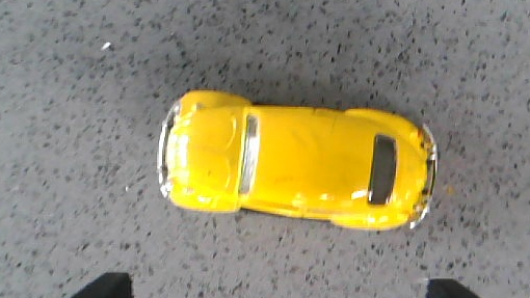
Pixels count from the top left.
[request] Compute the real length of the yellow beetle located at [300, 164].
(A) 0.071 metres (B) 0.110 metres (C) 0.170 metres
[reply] B
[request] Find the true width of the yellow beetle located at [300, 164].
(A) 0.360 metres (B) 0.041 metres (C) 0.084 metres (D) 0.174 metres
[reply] B
